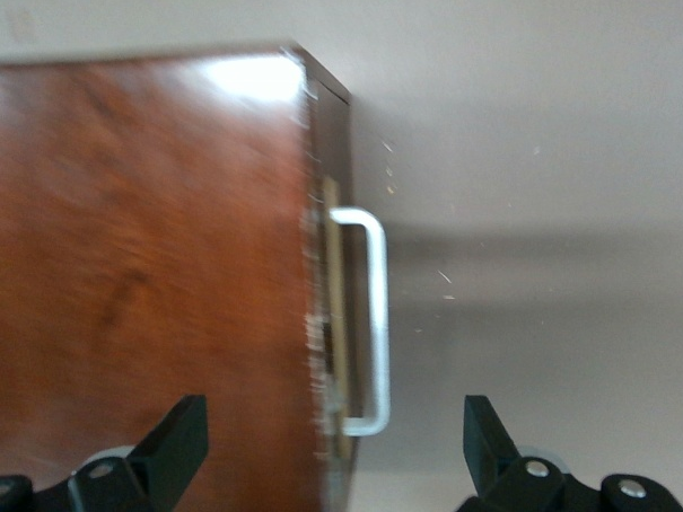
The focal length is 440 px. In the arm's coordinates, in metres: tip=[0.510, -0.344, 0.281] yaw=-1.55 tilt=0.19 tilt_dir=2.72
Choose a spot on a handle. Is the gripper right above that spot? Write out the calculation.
Handle: at (365, 426)
Spot straight below the gripper: (377, 234)
Gap right in the image ~ -0.002 m
Gap up in the image ~ -0.105 m
Image right, in the arm's axes = (cos(yaw), sin(yaw)) = (cos(-1.55), sin(-1.55)) = (0.021, -1.000)
Image up, in the arm's axes = (-sin(yaw), cos(yaw)) = (1.000, 0.021)
Move = gap right * image right + gap up * image up = -0.002 * (0.021, -1.000) + (-0.105) * (1.000, 0.021) = (-0.105, 0.000) m
New position = tip + move = (0.510, -0.344) + (-0.105, 0.000) = (0.405, -0.344) m
Distance to move = sqrt((-0.105)**2 + 0.000**2) = 0.105 m
Lined up (within 0.02 m)? 0.105 >= 0.02, so no
